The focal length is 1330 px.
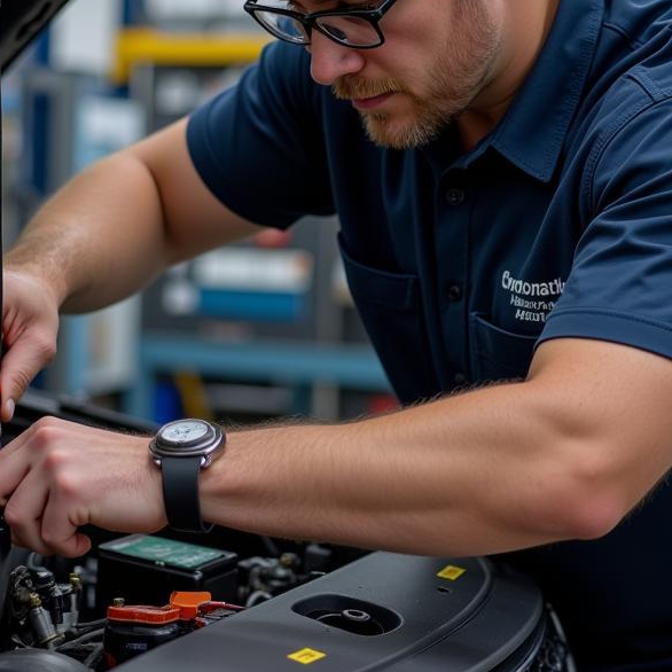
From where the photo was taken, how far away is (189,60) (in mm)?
6422

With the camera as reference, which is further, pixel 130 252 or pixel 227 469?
pixel 130 252

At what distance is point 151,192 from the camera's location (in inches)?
72.2

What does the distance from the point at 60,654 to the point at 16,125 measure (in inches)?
205

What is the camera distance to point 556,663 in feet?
4.42

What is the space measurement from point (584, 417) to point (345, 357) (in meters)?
4.97

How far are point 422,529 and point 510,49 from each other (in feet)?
1.89

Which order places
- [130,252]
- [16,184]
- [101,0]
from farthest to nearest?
[101,0] > [16,184] > [130,252]

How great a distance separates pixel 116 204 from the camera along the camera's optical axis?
1.77m

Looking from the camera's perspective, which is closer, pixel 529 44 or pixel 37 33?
pixel 529 44

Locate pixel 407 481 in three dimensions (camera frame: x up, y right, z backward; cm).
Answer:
(-12, 6, -107)

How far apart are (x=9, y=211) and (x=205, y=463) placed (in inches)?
191

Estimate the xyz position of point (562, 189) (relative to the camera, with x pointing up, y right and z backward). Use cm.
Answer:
(15, 23, -134)

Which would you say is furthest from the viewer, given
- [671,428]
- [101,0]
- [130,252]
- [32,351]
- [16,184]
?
[101,0]

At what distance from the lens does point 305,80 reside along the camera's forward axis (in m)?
1.72

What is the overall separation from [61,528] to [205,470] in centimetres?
13

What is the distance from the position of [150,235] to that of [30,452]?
2.37 feet

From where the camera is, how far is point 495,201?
4.80ft

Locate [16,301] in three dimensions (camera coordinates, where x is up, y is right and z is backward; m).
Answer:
(0.04, -0.35, -1.47)

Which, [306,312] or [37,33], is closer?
[37,33]

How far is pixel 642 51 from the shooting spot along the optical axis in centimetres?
136

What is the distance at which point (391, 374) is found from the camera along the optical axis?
1.71m

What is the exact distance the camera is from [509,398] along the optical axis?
1.07 m
